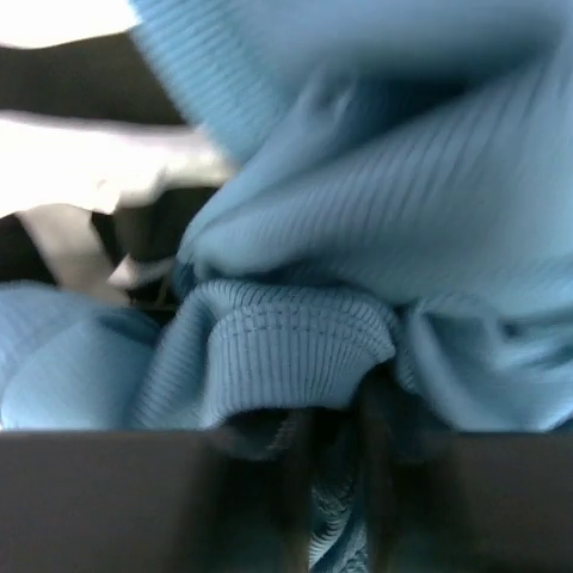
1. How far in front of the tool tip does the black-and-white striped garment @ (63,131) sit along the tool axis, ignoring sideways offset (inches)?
2.0 in
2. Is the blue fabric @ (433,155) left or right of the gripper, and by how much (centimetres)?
2.0 cm to the right
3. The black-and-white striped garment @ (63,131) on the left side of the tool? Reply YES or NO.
YES
